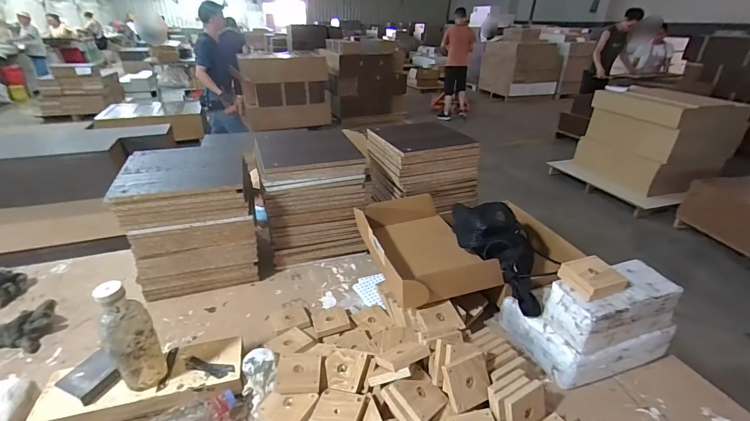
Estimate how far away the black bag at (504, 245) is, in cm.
91.6
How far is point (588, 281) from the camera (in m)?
0.714
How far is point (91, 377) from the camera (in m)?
0.650
